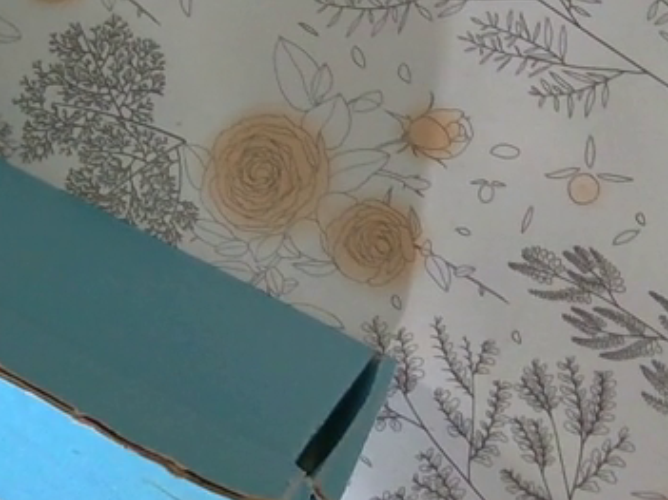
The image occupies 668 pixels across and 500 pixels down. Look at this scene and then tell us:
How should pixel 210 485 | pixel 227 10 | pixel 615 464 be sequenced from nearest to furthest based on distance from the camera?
pixel 210 485
pixel 615 464
pixel 227 10

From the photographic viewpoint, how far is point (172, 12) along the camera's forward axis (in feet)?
0.821

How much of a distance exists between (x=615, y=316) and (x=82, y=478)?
0.176 meters

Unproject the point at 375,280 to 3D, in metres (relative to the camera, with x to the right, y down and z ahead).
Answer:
(0.013, 0.010, 0.237)

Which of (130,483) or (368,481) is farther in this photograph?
(368,481)

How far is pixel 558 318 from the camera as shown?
23.1cm

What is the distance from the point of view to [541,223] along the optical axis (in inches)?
9.20

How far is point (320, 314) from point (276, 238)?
0.093ft

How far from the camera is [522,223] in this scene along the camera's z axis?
23.4 centimetres

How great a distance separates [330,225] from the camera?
0.240 meters

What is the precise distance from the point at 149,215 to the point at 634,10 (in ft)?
0.537

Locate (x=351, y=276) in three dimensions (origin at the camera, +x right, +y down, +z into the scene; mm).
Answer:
(5, 9, 238)

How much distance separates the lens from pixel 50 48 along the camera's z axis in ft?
0.832

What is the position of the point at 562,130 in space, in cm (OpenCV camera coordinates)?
(6.9, -3.6, 23.5)

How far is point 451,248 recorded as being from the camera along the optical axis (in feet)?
0.774

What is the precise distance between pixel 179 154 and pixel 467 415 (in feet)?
0.410

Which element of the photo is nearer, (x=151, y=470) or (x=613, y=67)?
(x=151, y=470)

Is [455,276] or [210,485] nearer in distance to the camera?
[210,485]

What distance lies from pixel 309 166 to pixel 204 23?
0.197 ft

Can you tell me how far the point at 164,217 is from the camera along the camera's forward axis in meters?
0.245

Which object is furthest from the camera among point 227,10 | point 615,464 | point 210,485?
point 227,10

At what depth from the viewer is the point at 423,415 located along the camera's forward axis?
0.233 m
